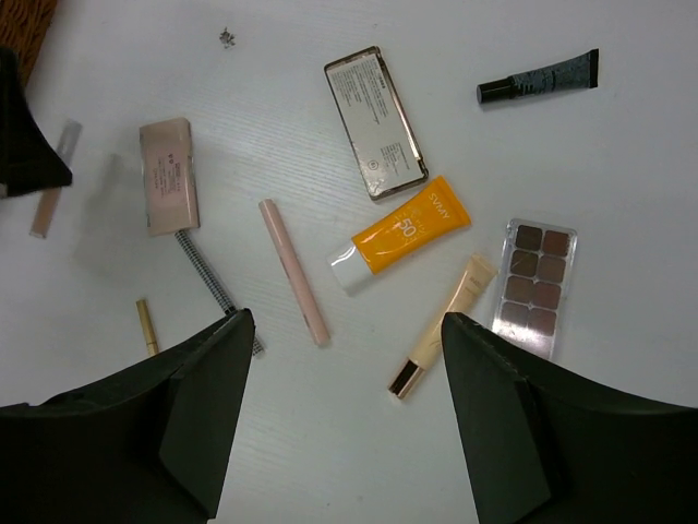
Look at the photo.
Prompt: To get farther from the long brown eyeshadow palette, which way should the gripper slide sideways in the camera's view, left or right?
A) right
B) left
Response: B

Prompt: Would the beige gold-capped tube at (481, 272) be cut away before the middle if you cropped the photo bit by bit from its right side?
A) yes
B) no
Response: A

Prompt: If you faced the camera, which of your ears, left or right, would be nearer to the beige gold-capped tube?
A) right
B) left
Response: B

